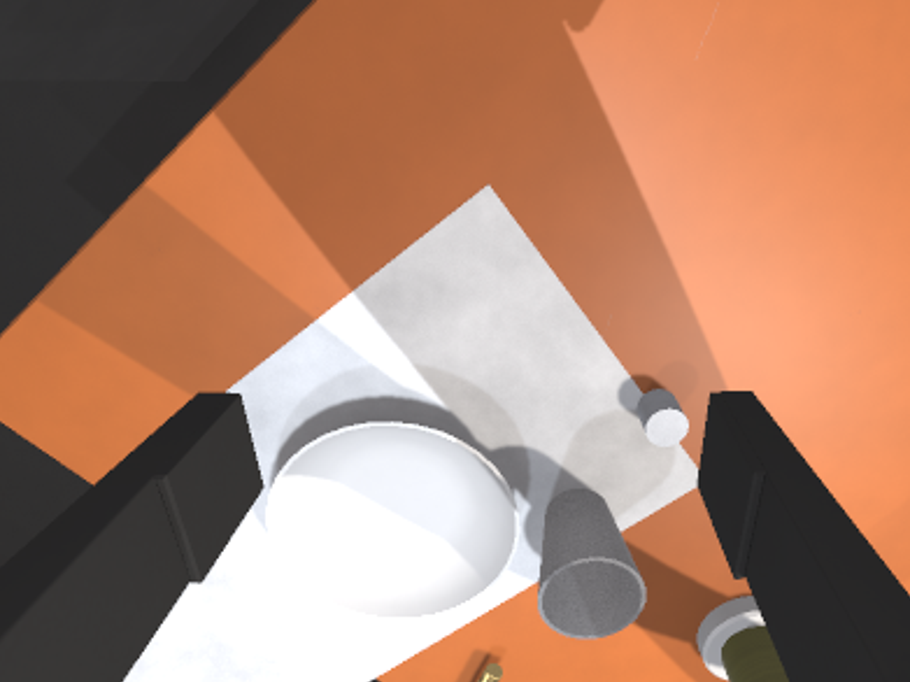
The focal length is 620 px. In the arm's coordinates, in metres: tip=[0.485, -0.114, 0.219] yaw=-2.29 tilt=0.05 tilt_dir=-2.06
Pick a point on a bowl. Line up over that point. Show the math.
Bowl: at (392, 520)
Spot straight below the gripper: (494, 187)
Offset right in the picture ≈ -0.087 m
Offset up in the picture ≈ -0.248 m
Picture right, in the arm's axes = (cos(yaw), sin(yaw)) = (cos(-2.29), sin(-2.29)) = (-0.659, -0.752)
Picture up, in the arm's axes = (-sin(yaw), cos(yaw)) = (0.752, -0.659)
Move = offset right * picture right + offset up * picture up = -0.087 * (-0.659, -0.752) + (-0.248) * (0.752, -0.659) = (-0.129, 0.229) m
Target = tip + move = (0.485, -0.114) + (-0.129, 0.229) = (0.356, 0.115) m
Length of the move = sqrt((-0.129)^2 + 0.229^2) = 0.263 m
Lined up before moving (within 0.02 m)? 0.263 >= 0.02, so no
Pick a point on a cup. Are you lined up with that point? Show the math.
Cup: at (592, 585)
Spot straight below the gripper: (494, 187)
Offset right in the picture ≈ 0.066 m
Offset up in the picture ≈ -0.280 m
Picture right, in the arm's axes = (cos(yaw), sin(yaw)) = (cos(-2.29), sin(-2.29)) = (-0.659, -0.752)
Picture up, in the arm's axes = (-sin(yaw), cos(yaw)) = (0.752, -0.659)
Move = offset right * picture right + offset up * picture up = 0.066 * (-0.659, -0.752) + (-0.280) * (0.752, -0.659) = (-0.254, 0.135) m
Target = tip + move = (0.485, -0.114) + (-0.254, 0.135) = (0.231, 0.021) m
Length of the move = sqrt((-0.254)^2 + 0.135^2) = 0.288 m
Lined up (within 0.02 m)? 0.288 >= 0.02, so no
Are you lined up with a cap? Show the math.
Cap: at (662, 417)
Spot straight below the gripper: (494, 187)
Offset right in the picture ≈ 0.111 m
Offset up in the picture ≈ -0.148 m
Picture right, in the arm's axes = (cos(yaw), sin(yaw)) = (cos(-2.29), sin(-2.29)) = (-0.659, -0.752)
Picture up, in the arm's axes = (-sin(yaw), cos(yaw)) = (0.752, -0.659)
Move = offset right * picture right + offset up * picture up = 0.111 * (-0.659, -0.752) + (-0.148) * (0.752, -0.659) = (-0.184, 0.014) m
Target = tip + move = (0.485, -0.114) + (-0.184, 0.014) = (0.301, -0.100) m
Length of the move = sqrt((-0.184)^2 + 0.014^2) = 0.185 m
Lined up (within 0.02 m)? 0.185 >= 0.02, so no
